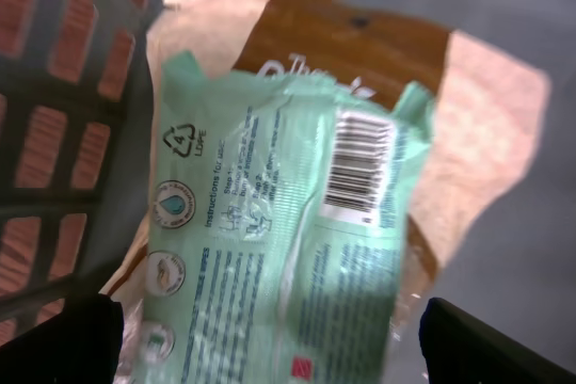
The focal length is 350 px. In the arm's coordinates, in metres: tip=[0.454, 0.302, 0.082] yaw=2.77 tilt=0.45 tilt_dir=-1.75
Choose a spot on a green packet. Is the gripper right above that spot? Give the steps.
Green packet: pixel (290, 160)
Going straight down, the gripper lands at: (261, 314)
Gap right in the picture ≈ 0.008 m
Gap up in the picture ≈ 0.043 m
Picture right, in the arm's axes = (cos(yaw), sin(yaw)) = (cos(2.77), sin(2.77)) = (-0.932, 0.363)
Picture up, in the arm's axes = (-sin(yaw), cos(yaw)) = (-0.363, -0.932)
Move = gap right × picture right + gap up × picture up = 0.008 × (-0.932, 0.363) + 0.043 × (-0.363, -0.932) = (-0.023, -0.037) m
Target = tip + move = (0.454, 0.302) + (-0.023, -0.037) = (0.431, 0.265) m
Length of the move = √((-0.023)² + (-0.037)²) = 0.044 m
Lined up (within 0.02 m)? 0.044 ≥ 0.02, so no
